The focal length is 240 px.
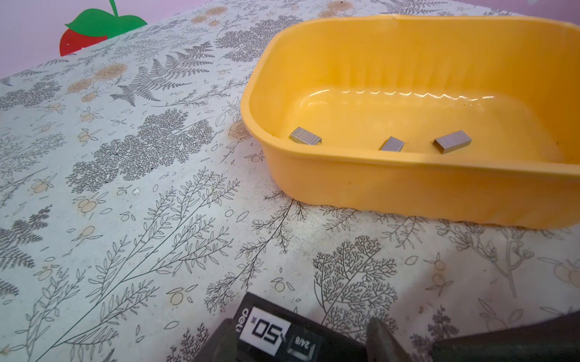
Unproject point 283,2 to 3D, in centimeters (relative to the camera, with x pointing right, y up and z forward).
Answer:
(-1.0, 30.6, 46.2)

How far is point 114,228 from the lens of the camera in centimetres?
19.3

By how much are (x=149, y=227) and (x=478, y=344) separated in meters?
0.205

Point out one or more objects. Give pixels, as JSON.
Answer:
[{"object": "black stapler", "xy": [277, 339]}]

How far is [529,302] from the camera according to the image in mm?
129

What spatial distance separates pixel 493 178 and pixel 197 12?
528mm

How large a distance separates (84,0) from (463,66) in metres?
0.546

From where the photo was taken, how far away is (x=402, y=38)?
0.219m

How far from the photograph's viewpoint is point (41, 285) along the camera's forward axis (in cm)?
17.1

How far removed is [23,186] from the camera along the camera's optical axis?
233mm

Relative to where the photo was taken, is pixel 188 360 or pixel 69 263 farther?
pixel 69 263

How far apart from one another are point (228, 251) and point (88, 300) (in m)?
0.090

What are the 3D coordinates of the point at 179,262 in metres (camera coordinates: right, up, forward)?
(-0.075, -0.052, 0.169)

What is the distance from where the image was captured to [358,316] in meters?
0.135

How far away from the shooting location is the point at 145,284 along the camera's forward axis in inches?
6.40

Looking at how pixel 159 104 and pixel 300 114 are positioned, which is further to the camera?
pixel 159 104

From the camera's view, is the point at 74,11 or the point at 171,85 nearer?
the point at 171,85

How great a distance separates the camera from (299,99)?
0.252m
